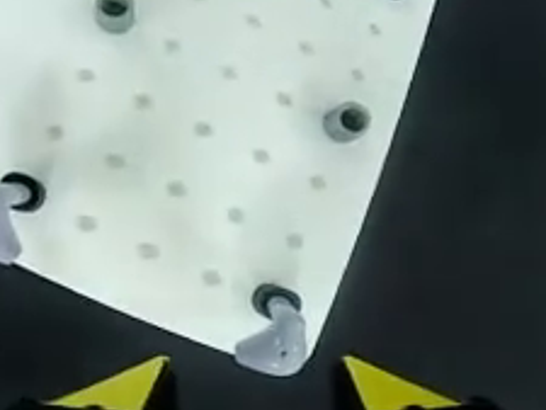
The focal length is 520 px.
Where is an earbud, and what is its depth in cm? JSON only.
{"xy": [270, 338], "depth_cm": 12.3}
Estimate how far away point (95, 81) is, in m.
0.146
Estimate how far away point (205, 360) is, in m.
0.153
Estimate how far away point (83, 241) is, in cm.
14.1
